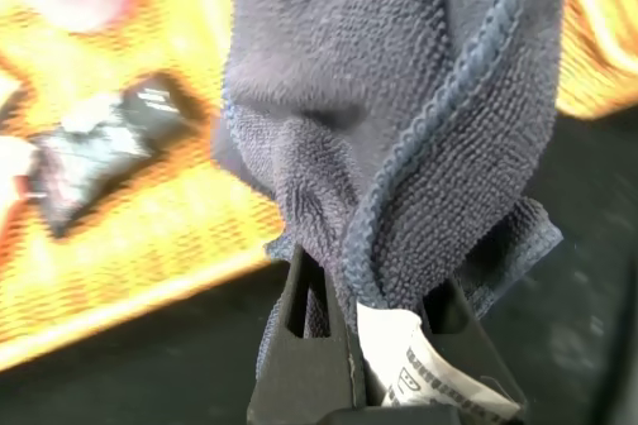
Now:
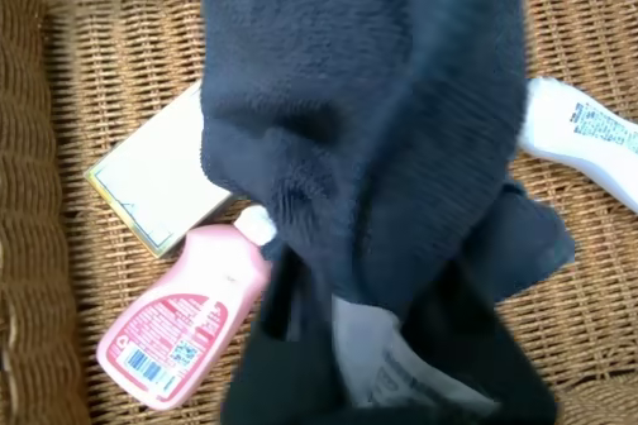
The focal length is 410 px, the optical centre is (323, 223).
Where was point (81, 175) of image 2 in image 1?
out of view
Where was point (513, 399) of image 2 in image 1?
on the gripper
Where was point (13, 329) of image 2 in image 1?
out of view
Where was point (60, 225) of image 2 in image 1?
out of view
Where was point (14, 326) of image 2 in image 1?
out of view
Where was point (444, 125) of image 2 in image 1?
on the gripper
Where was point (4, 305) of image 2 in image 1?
out of view
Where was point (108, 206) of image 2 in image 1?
out of view
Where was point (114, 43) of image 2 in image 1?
out of view
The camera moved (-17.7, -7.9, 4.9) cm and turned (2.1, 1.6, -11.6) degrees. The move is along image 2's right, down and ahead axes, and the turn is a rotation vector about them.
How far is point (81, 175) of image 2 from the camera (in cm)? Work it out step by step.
In image 1: out of view, so can't triangulate
Estimated depth: about 23.9 cm
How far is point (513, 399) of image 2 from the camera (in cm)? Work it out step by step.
In image 1: it moves with the camera, so can't triangulate
Estimated depth: about 6.5 cm
